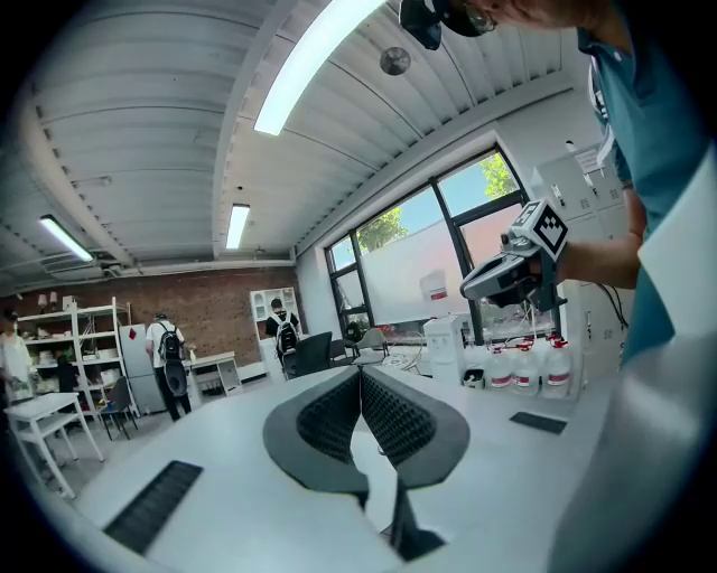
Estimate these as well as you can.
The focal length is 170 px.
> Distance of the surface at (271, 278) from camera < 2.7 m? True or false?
false
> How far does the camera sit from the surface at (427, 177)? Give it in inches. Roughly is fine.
91 in
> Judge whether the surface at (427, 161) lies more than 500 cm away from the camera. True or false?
false
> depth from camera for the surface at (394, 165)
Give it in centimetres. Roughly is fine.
228 cm
